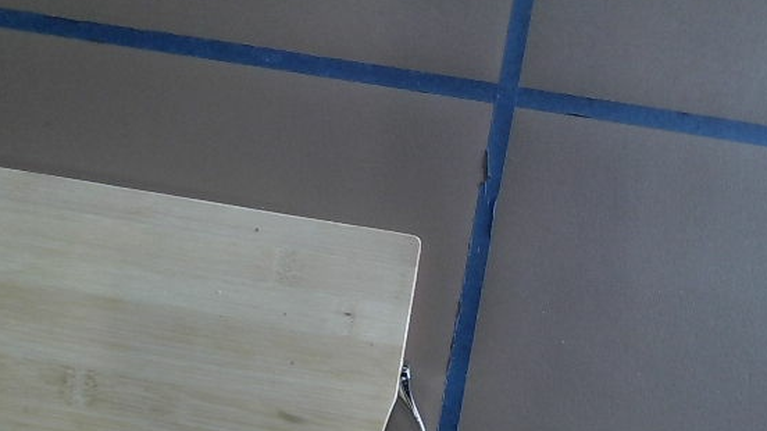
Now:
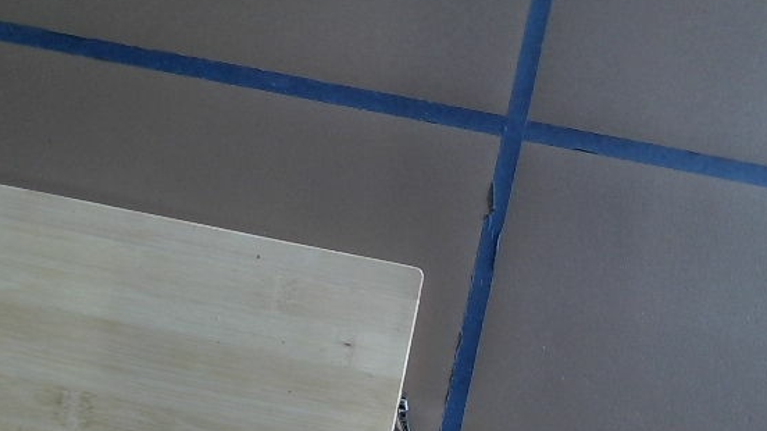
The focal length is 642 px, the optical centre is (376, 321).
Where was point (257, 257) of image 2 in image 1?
[256, 231]
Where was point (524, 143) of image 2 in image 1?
[517, 110]
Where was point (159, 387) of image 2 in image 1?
[162, 362]
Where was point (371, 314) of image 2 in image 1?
[371, 284]
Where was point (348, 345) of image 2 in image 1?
[348, 315]
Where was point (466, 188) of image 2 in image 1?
[460, 156]
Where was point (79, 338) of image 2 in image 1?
[82, 317]
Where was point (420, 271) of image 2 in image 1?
[417, 239]
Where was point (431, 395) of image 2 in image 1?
[433, 363]
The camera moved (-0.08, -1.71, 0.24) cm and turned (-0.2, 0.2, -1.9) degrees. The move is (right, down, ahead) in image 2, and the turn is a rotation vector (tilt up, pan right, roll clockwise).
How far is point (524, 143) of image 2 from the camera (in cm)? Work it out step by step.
Same point in image 1: (517, 110)
Lens distortion: small
With the camera's turn undone = (517, 110) rotated by (0.2, -0.2, 1.9) degrees = (522, 112)
Shift in y = 112 - 143 = -31 px
Pixels from centre = 112 - 321 = -209 px
Depth = (focal length * move down - pixels from centre * move ahead) / shift = (642 * (-1.71) - (-209) * 0.24) / (-31) = (-1097.82 - (-50.16)) / (-31) = -1047.66 / (-31) = 33.8 cm
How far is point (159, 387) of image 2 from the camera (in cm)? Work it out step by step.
Same point in image 1: (162, 362)
Lens distortion: small
With the camera's turn undone = (162, 362) rotated by (0.2, -0.2, 1.9) degrees = (158, 353)
Shift in y = 353 - 387 = -34 px
Pixels from centre = 353 - 321 = 32 px
Depth = (focal length * move down - pixels from centre * move ahead) / shift = (642 * (-1.71) - 32 * 0.24) / (-34) = (-1097.82 - 7.68) / (-34) = -1105.5 / (-34) = 32.5 cm
